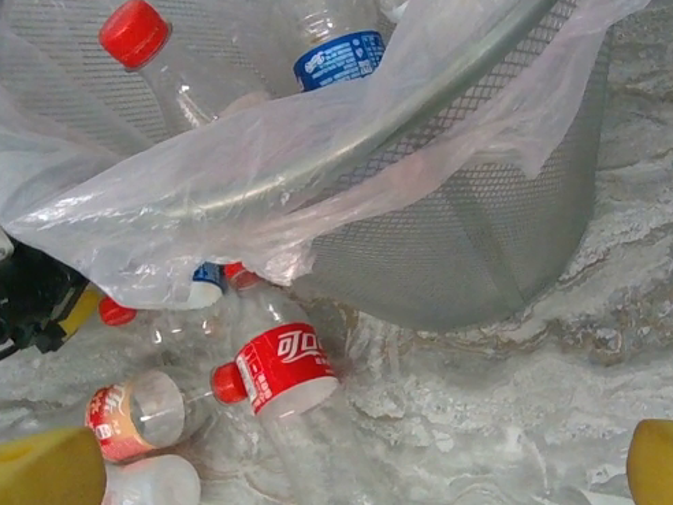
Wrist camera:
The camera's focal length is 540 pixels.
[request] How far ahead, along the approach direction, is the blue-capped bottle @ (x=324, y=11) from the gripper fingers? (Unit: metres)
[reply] 0.266 meters
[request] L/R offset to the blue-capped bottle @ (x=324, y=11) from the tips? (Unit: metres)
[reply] 0.021 meters left
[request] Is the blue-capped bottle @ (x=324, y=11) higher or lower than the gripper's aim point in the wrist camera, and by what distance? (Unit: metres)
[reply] 0.065 meters up
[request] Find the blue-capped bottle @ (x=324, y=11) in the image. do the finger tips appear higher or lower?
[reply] lower
